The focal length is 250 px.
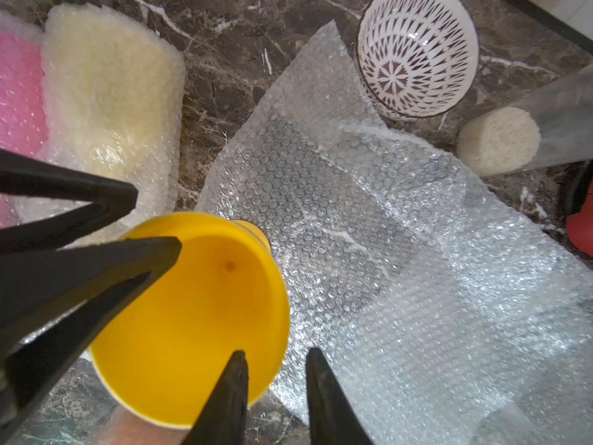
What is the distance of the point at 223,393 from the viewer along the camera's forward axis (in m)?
0.070

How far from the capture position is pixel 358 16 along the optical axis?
0.925 ft

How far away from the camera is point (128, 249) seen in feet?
0.258

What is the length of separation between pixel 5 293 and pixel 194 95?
257mm

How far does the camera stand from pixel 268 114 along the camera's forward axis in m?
0.269

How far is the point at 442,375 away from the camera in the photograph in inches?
11.61

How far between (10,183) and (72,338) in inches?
2.02

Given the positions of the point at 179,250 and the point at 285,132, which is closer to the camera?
the point at 179,250

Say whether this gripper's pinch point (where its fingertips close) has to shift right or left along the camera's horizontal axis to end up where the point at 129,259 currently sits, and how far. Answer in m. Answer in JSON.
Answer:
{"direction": "left", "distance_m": 0.047}

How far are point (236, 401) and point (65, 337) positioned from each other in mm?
62

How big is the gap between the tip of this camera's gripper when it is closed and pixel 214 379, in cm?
6.1

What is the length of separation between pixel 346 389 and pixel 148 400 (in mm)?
225

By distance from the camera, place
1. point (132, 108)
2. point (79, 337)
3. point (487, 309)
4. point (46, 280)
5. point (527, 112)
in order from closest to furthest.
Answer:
point (46, 280) → point (79, 337) → point (132, 108) → point (527, 112) → point (487, 309)

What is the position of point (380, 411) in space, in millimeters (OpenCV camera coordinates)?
(91, 194, 285)

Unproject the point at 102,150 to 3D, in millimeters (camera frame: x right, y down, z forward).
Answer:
(-144, -50, 172)

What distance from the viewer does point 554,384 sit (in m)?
0.310

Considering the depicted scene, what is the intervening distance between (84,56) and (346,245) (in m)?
0.271

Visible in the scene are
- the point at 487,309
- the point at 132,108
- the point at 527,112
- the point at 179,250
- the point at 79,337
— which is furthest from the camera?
the point at 487,309

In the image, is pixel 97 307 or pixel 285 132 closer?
pixel 97 307

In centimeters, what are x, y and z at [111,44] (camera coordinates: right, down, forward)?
(-13.2, -11.8, 16.5)

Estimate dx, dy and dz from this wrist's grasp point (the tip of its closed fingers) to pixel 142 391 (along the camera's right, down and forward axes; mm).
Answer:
(-68, 27, 20)

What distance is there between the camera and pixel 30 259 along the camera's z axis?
0.180 ft

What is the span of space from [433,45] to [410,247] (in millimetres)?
195

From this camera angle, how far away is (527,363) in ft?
1.001

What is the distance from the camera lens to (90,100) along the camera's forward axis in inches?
6.51

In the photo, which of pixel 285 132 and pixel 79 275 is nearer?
pixel 79 275

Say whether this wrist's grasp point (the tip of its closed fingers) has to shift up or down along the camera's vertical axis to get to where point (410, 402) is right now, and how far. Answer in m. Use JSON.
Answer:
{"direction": "down", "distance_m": 0.136}
